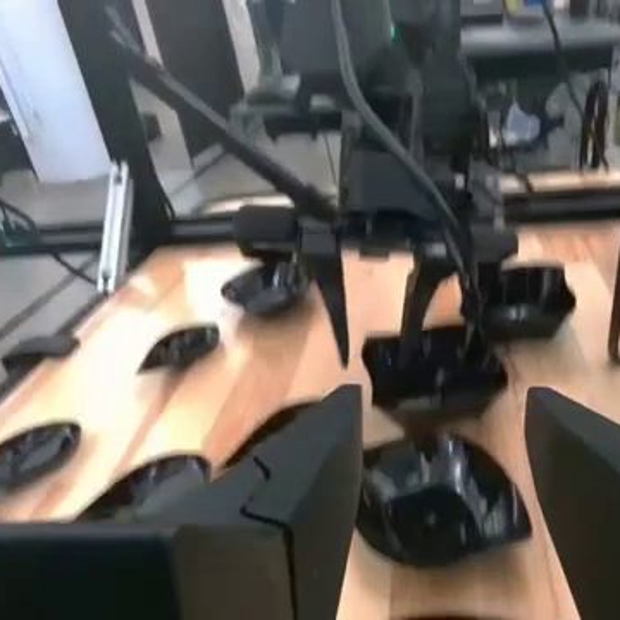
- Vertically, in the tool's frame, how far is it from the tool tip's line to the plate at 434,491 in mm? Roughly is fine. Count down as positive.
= 132
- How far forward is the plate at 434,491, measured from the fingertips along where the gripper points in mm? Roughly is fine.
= 142
